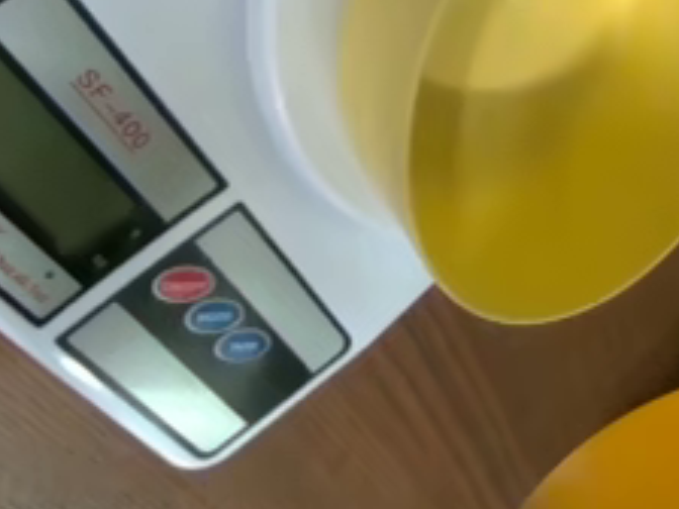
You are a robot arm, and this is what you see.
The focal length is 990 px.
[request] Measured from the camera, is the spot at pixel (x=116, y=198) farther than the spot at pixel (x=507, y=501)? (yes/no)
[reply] No
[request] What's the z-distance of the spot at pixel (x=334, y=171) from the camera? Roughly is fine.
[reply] 24 centimeters
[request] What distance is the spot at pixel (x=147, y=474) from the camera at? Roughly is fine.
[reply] 31 centimeters
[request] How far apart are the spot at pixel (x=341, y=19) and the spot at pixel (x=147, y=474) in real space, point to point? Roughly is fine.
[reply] 16 centimeters
